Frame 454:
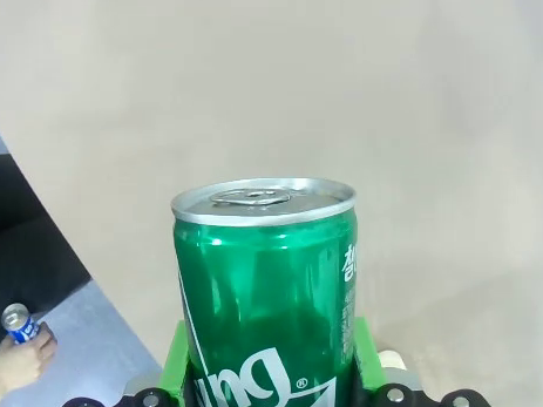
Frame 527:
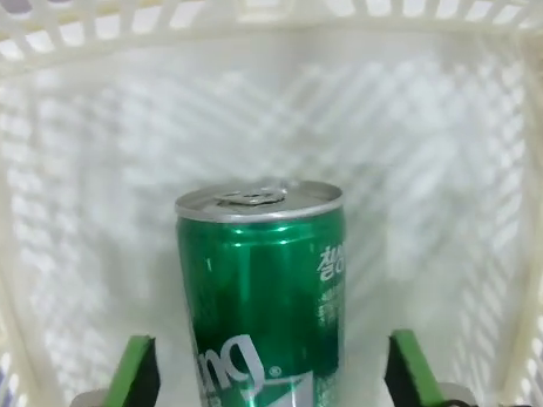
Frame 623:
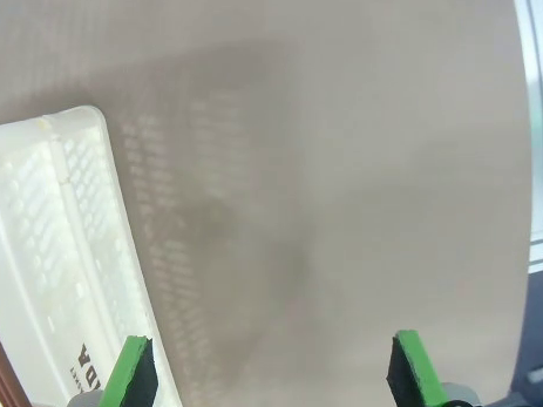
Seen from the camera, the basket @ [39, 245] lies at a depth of 211 mm.
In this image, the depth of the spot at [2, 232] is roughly 171 mm.
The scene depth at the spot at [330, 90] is 318 mm.
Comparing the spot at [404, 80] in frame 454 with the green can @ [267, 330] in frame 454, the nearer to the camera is the green can @ [267, 330] in frame 454.
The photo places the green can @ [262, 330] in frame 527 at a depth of 103 mm.
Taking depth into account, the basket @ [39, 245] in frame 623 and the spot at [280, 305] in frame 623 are 219 mm apart.
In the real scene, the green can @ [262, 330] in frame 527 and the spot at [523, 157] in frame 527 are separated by 131 mm, point to point.
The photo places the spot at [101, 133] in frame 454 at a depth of 367 mm.
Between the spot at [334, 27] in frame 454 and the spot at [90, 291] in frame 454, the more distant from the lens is the spot at [90, 291] in frame 454.
